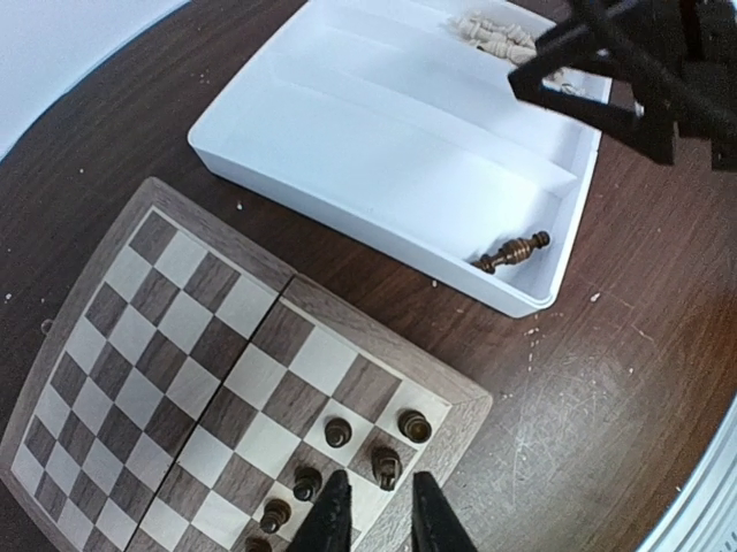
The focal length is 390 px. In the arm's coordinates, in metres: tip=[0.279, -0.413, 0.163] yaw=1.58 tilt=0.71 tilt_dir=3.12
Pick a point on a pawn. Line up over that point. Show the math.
Pawn: pixel (278, 512)
Where the gripper would land: (377, 439)
Offset right in the picture ≈ -0.055 m
Offset up in the picture ≈ -0.045 m
Picture right, in the arm's axes = (cos(yaw), sin(yaw)) = (cos(1.58), sin(1.58)) = (-0.009, 1.000)
Picture up, in the arm's axes = (-sin(yaw), cos(yaw)) = (-1.000, -0.009)
Move = offset right × picture right + offset up × picture up = -0.055 × (-0.009, 1.000) + (-0.045) × (-1.000, -0.009) = (0.045, -0.055) m
Target = tip + move = (0.279, -0.413) + (0.045, -0.055) = (0.324, -0.468) m
Length of the move = √(0.045² + (-0.055)²) = 0.071 m
Lined up already (within 0.02 m)? 0.071 ≥ 0.02, so no
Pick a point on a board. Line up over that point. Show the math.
Board: pixel (196, 367)
Where the gripper would land: (377, 439)
Offset right in the picture ≈ -0.111 m
Offset up in the picture ≈ 0.037 m
Picture right, in the arm's axes = (cos(yaw), sin(yaw)) = (cos(1.58), sin(1.58)) = (-0.009, 1.000)
Picture up, in the arm's axes = (-sin(yaw), cos(yaw)) = (-1.000, -0.009)
Move = offset right × picture right + offset up × picture up = -0.111 × (-0.009, 1.000) + 0.037 × (-1.000, -0.009) = (-0.036, -0.111) m
Target = tip + move = (0.279, -0.413) + (-0.036, -0.111) = (0.243, -0.524) m
Length of the move = √((-0.036)² + (-0.111)²) = 0.117 m
Lined up already (within 0.02 m)? 0.117 ≥ 0.02, so no
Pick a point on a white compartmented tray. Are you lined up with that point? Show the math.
White compartmented tray: pixel (370, 121)
Where the gripper would land: (377, 439)
Offset right in the picture ≈ -0.007 m
Offset up in the picture ≈ 0.229 m
Picture right, in the arm's axes = (cos(yaw), sin(yaw)) = (cos(1.58), sin(1.58)) = (-0.009, 1.000)
Picture up, in the arm's axes = (-sin(yaw), cos(yaw)) = (-1.000, -0.009)
Move = offset right × picture right + offset up × picture up = -0.007 × (-0.009, 1.000) + 0.229 × (-1.000, -0.009) = (-0.229, -0.009) m
Target = tip + move = (0.279, -0.413) + (-0.229, -0.009) = (0.050, -0.422) m
Length of the move = √((-0.229)² + (-0.009)²) = 0.229 m
Lined up (within 0.02 m)? 0.229 ≥ 0.02, so no
